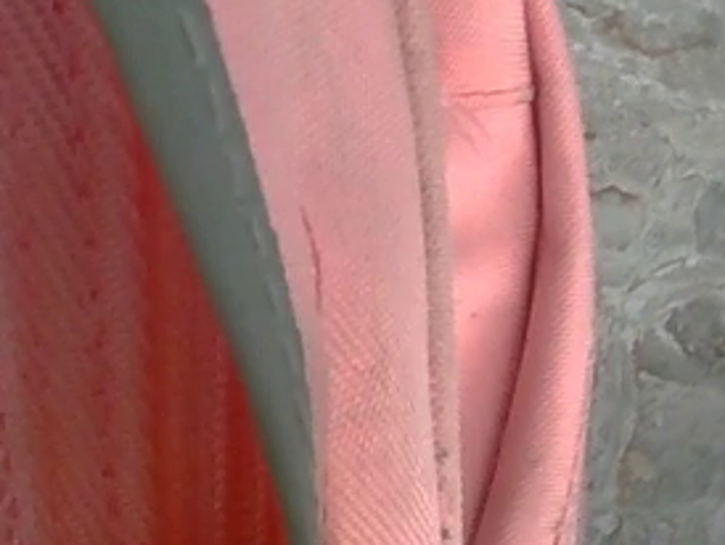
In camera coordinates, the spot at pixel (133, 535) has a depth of 9 centimeters.
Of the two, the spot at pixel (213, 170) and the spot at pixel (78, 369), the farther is the spot at pixel (78, 369).
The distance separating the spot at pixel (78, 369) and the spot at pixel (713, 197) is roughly 26 centimeters.
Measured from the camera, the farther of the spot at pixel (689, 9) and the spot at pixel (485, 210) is the spot at pixel (689, 9).
